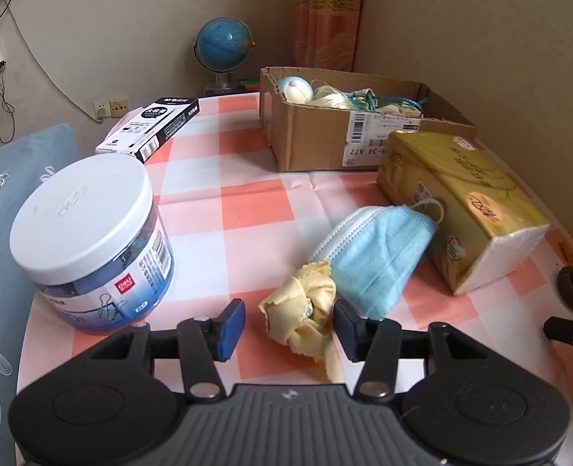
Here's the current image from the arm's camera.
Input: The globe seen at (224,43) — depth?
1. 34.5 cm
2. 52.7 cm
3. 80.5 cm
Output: 3. 80.5 cm
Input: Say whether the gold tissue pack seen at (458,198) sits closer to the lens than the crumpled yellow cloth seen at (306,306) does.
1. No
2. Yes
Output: 1. No
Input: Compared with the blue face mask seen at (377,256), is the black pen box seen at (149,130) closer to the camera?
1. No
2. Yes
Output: 1. No
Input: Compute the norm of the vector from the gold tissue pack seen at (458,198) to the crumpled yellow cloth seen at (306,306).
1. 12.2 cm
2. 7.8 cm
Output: 1. 12.2 cm
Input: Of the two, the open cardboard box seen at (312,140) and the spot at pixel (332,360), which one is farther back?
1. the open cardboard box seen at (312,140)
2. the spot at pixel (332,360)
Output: 1. the open cardboard box seen at (312,140)
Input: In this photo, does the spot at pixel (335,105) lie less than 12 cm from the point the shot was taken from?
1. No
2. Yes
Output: 1. No
